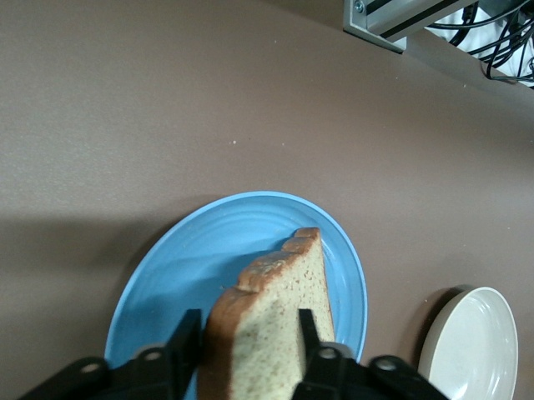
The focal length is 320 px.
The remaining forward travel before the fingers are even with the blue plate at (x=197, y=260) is six centimetres.
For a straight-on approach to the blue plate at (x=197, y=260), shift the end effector four centimetres to the left and two centimetres up.
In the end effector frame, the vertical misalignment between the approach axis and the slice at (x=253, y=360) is one centimetre down.
